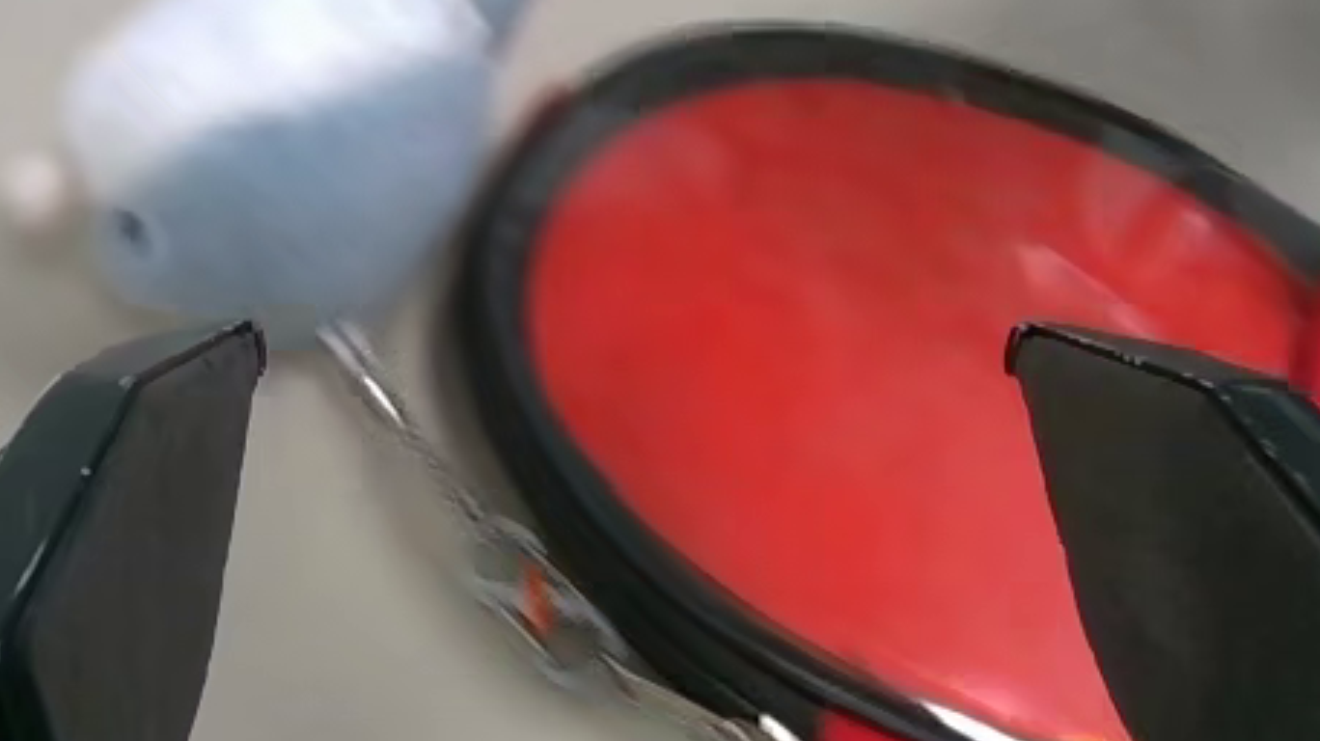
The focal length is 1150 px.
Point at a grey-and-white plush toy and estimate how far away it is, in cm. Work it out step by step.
Location: (273, 140)
Opposite edges: (143, 9), (452, 218)
Apparent size = √((452 − 143)² + (218 − 9)²) = 373 px
Physical size ≈ 6.8 cm
Distance = focal length × physical size ÷ apparent size = 1150 × 6.8 ÷ 373 = 21.0 cm
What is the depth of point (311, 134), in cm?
19.4
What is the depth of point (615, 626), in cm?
18.4
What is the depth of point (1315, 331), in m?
0.222
